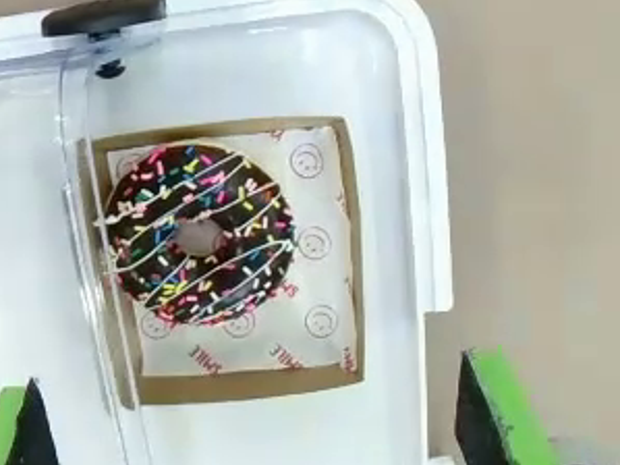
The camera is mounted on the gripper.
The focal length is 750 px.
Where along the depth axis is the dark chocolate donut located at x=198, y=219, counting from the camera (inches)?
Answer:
Looks like 13.8 inches.
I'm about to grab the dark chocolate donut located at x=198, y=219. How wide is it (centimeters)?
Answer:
About 9.0 centimeters, judging by the image.
